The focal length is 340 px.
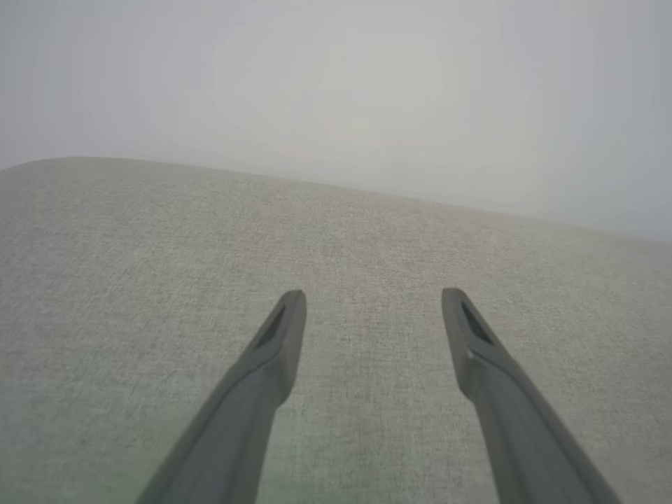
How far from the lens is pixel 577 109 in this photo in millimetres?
474

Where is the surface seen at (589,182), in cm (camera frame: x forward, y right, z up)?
(54.4, 44.1, 12.2)

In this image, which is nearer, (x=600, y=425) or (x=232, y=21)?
(x=600, y=425)

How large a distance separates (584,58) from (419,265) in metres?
0.439

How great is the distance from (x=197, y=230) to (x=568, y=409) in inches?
10.72

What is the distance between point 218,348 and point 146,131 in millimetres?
460

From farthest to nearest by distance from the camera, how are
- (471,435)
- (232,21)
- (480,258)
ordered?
(232,21) > (480,258) > (471,435)

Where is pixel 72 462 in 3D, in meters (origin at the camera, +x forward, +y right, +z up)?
(0.144, -0.104, -0.083)

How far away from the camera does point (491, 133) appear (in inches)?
19.83

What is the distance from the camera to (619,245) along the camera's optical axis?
329 mm

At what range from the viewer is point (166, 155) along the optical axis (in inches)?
21.48

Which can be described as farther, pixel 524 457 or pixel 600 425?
pixel 600 425

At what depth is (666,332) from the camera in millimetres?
226

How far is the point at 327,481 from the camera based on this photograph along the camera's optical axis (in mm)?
143

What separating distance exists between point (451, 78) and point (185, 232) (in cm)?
40.5

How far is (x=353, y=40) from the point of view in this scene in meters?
0.442

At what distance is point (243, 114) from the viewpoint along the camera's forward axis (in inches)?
19.91

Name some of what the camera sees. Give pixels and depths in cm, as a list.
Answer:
- counter [143,280]: 22.7 cm
